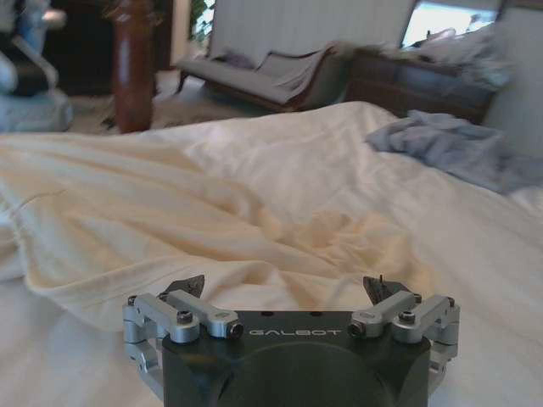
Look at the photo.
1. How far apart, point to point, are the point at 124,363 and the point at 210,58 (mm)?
Straight line: 4295 millimeters.
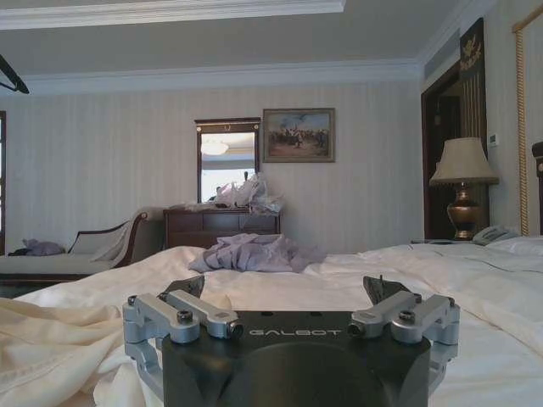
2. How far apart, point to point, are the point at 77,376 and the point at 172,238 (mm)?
Straight line: 3033 millimeters.
